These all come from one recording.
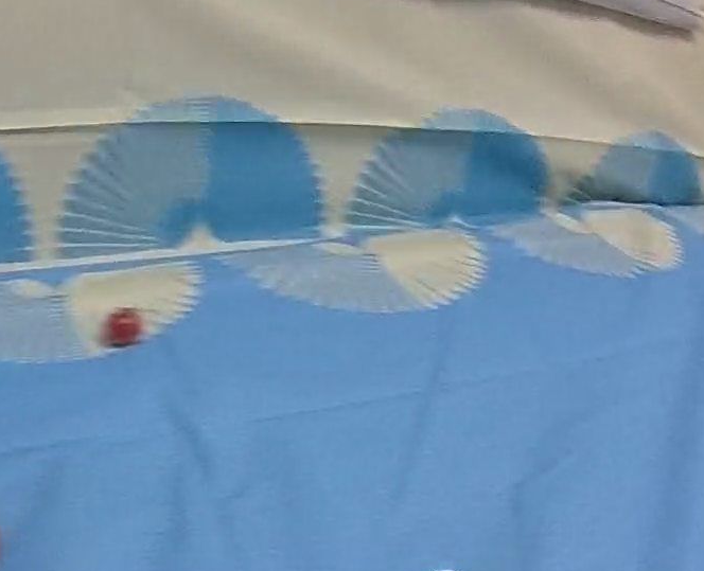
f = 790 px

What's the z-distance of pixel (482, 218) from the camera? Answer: 92.0 centimeters.
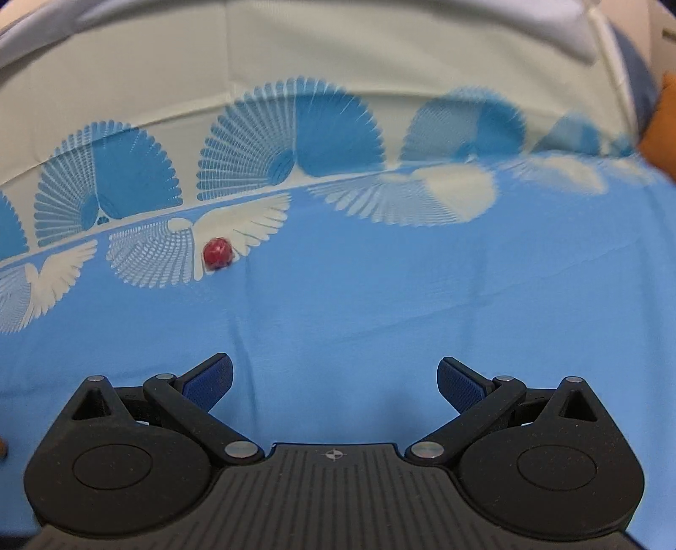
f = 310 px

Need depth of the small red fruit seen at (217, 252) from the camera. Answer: 29.9 centimeters.
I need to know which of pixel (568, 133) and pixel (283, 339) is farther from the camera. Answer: Pixel (568, 133).
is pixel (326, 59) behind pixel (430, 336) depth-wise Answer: Yes.
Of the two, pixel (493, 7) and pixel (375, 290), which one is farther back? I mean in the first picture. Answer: Pixel (493, 7).
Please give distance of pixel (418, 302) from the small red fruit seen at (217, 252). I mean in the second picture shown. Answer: 19.7 centimeters.
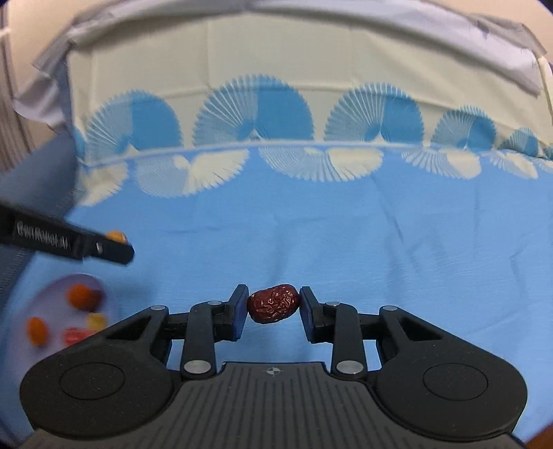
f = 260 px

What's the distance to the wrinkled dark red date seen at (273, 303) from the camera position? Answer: 13.1 centimeters.
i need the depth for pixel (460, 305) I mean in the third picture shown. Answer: 24.0 centimeters.
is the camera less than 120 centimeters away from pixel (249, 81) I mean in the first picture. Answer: Yes.
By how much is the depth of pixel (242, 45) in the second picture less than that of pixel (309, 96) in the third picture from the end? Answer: 47.7 centimeters.
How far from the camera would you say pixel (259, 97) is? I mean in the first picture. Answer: 77.4 centimeters.
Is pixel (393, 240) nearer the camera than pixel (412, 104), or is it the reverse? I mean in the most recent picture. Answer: Pixel (393, 240).
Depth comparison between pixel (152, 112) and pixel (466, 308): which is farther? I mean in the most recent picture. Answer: Pixel (152, 112).
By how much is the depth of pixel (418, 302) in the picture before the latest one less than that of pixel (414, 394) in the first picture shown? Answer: 34.7 centimeters.
